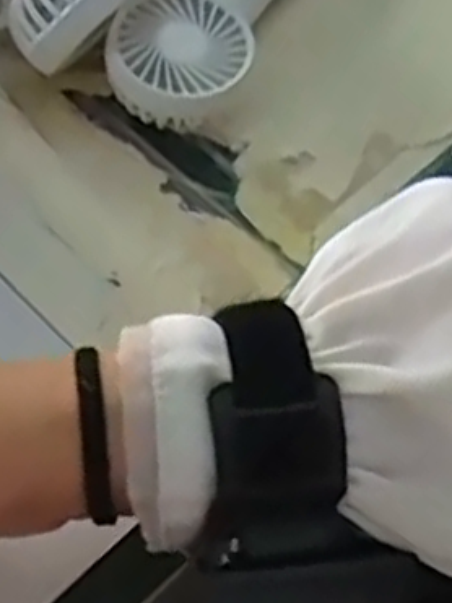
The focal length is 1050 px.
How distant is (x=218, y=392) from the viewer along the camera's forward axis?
10.87 inches

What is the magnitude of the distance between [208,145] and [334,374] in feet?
0.57

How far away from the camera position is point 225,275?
1.308 ft

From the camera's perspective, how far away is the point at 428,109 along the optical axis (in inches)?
16.98

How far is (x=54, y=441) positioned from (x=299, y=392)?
6.5cm

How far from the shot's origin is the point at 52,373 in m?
0.28

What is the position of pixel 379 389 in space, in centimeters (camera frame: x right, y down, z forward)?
(4.1, 2.3, 27.5)

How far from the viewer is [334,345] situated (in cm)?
28.3

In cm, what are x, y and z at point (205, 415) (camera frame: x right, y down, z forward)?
(-0.5, 3.0, 27.3)

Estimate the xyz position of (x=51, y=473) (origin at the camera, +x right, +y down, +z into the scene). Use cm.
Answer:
(-4.5, 4.5, 27.5)

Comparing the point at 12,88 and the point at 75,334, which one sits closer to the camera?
the point at 75,334

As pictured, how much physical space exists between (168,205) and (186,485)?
0.542 ft

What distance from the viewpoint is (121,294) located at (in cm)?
39.5

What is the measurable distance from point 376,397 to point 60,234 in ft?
0.57

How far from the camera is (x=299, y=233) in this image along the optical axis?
1.333 feet

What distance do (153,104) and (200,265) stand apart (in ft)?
0.21

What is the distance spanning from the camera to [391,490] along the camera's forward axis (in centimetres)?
28.2

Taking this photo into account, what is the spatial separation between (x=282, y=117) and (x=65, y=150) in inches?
3.48

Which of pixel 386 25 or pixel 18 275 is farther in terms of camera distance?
pixel 386 25

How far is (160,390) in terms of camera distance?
0.27 meters
